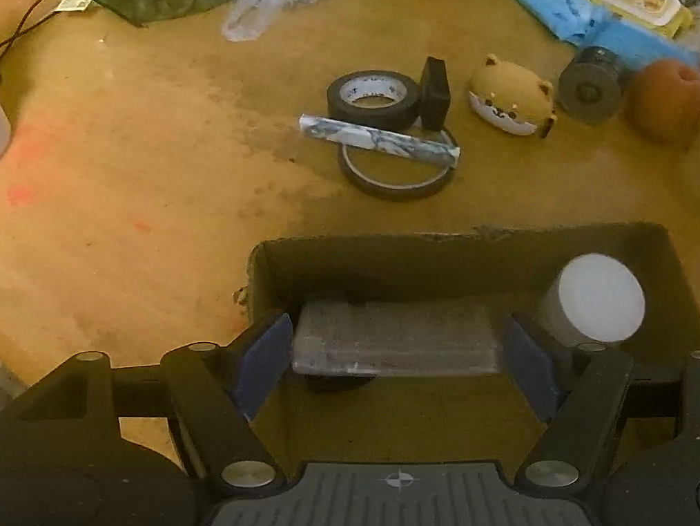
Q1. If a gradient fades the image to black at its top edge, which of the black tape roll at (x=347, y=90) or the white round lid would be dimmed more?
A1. the black tape roll

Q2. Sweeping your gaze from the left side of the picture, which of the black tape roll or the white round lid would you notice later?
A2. the white round lid

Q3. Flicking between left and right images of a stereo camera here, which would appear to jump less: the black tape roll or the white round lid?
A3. the black tape roll

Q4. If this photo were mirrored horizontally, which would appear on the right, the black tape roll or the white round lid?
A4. the black tape roll

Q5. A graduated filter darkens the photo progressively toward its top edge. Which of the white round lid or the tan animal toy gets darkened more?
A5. the tan animal toy

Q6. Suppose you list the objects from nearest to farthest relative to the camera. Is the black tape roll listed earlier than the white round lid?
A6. no

